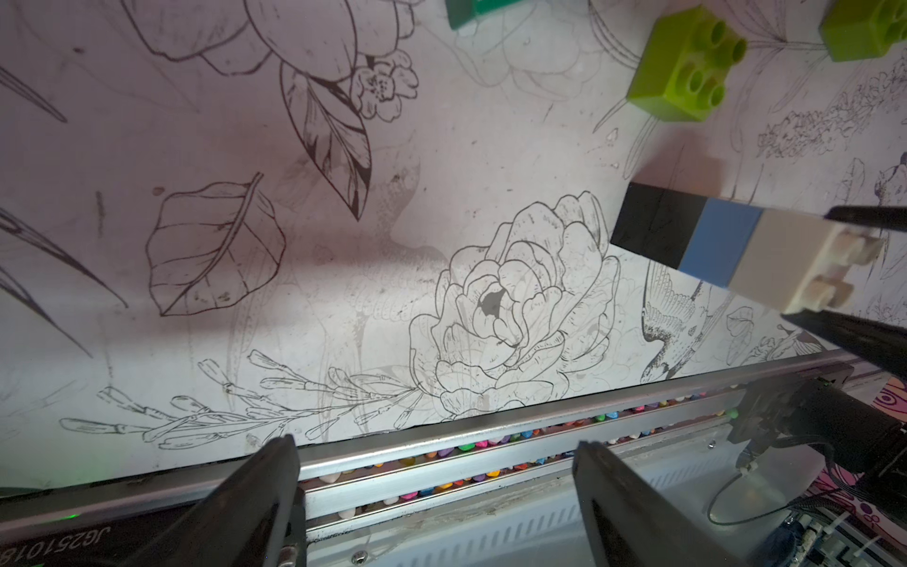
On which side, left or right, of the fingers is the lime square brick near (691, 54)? To grasp the lime square brick near (691, 54), the jaws have to slide right.
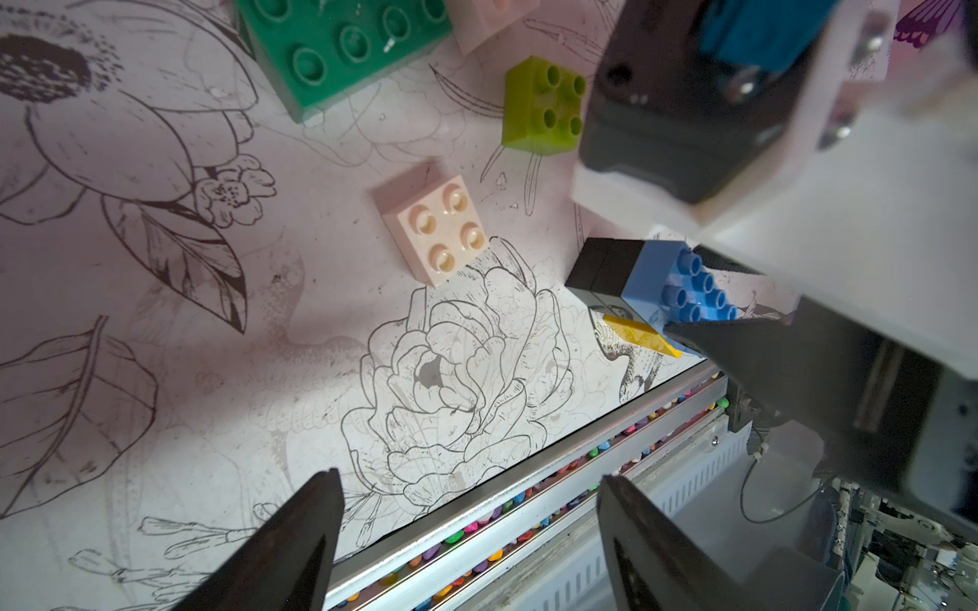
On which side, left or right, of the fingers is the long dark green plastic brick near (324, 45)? To grasp the long dark green plastic brick near (324, 45), the jaws have to slide left.
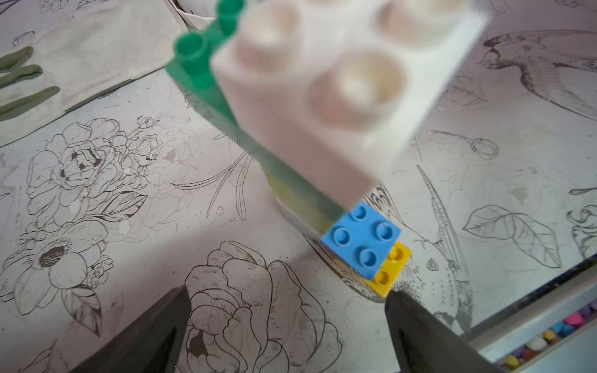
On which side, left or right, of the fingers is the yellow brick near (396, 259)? To grasp the yellow brick near (396, 259), the jaws have to slide right.
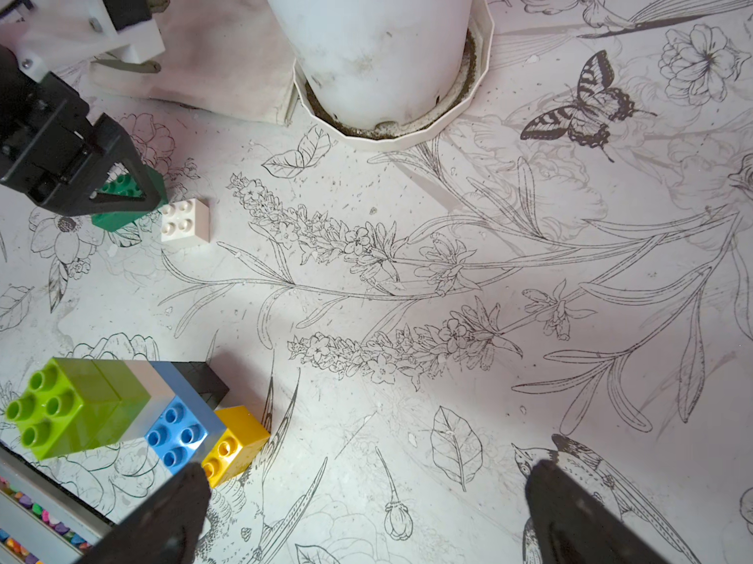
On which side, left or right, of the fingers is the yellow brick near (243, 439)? To grasp the yellow brick near (243, 439), the jaws have to slide left.
